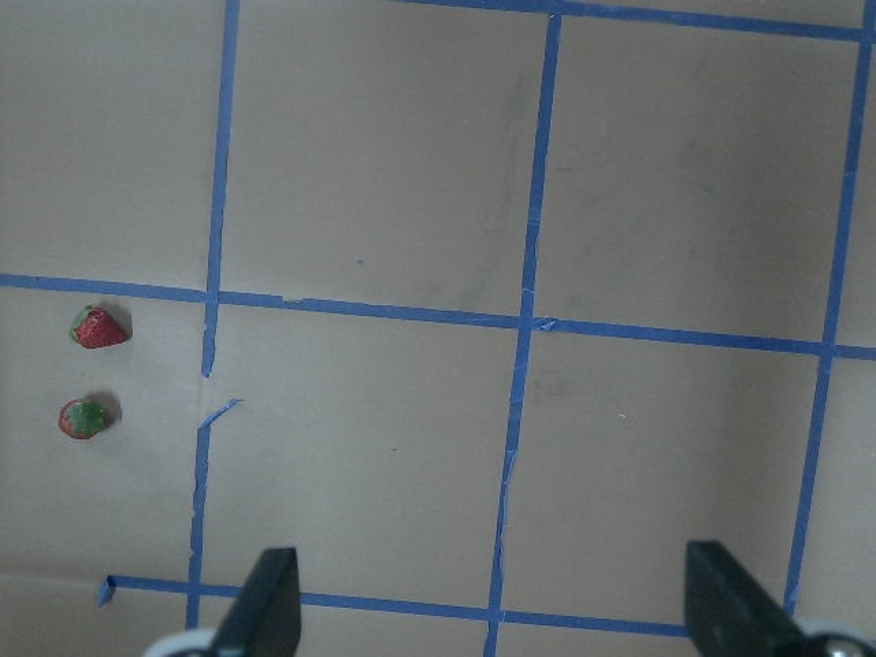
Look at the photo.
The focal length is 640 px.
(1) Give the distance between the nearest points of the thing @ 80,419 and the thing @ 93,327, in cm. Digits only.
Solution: 4.2
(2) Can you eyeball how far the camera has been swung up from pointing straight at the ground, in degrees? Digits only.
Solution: 5
